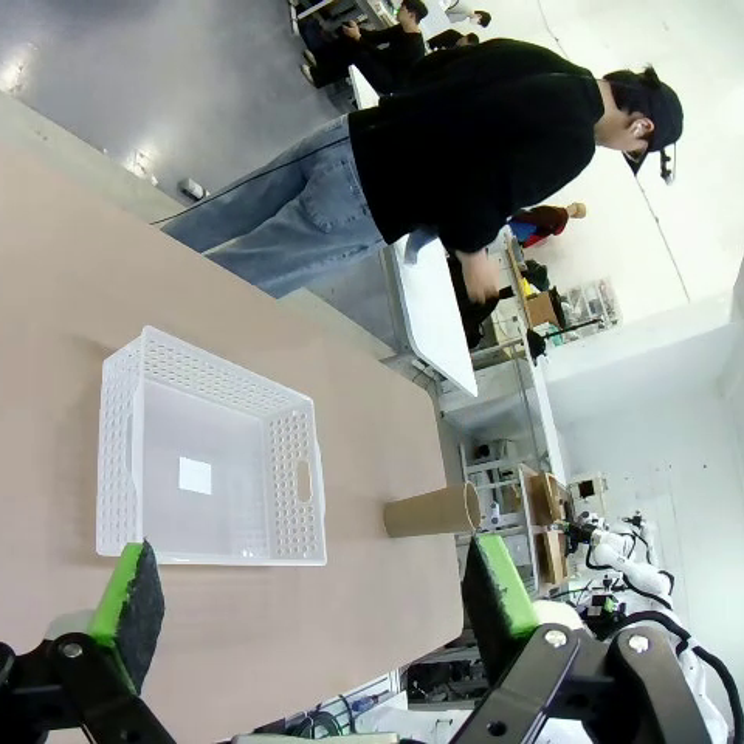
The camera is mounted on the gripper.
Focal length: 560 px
how big is the cup lengthwise

171 millimeters

Which one's nearer, the cup or the basket?

the basket

